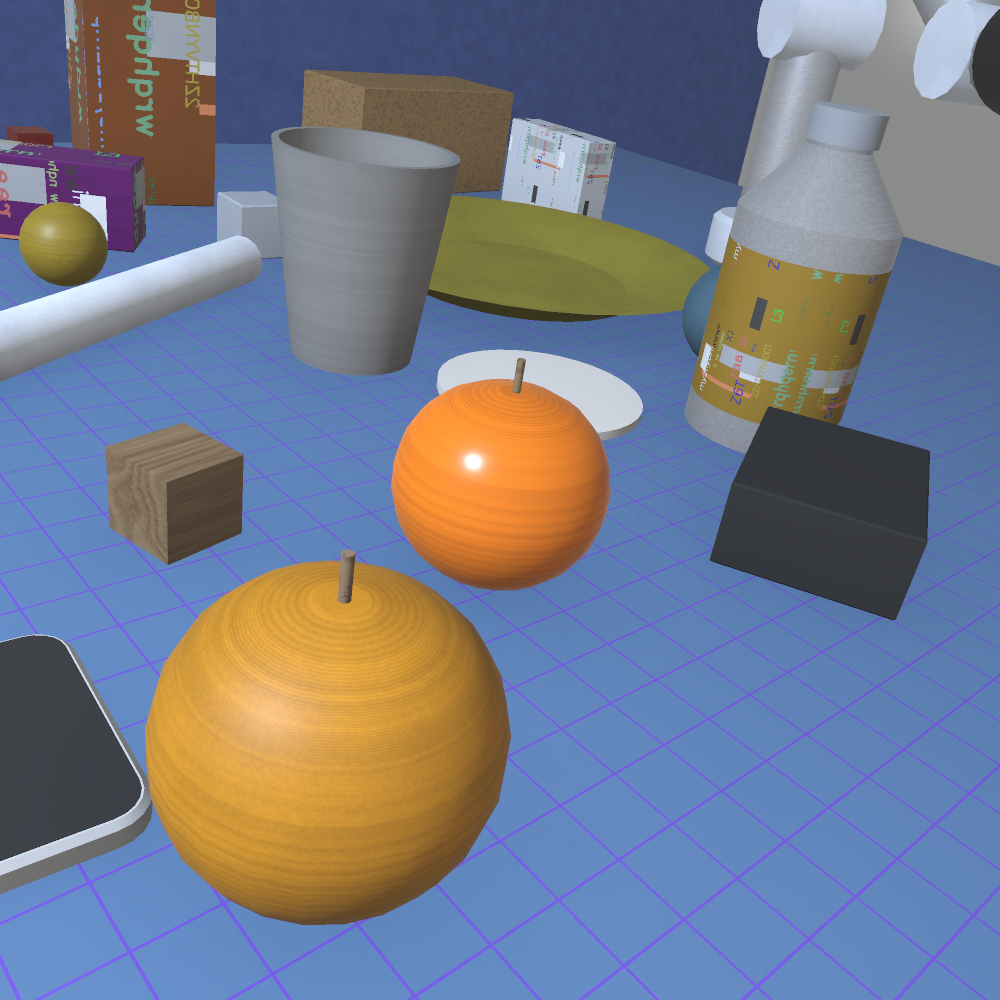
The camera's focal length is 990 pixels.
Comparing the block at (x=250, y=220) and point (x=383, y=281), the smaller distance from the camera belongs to point (x=383, y=281).
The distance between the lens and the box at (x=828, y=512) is 32.3 centimeters.
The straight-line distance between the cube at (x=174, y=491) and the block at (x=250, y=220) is 31.8 centimeters.
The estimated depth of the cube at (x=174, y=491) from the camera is 28.7 centimeters.
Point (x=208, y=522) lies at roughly 30.4 centimeters from the camera.
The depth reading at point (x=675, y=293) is 59.2 centimeters.
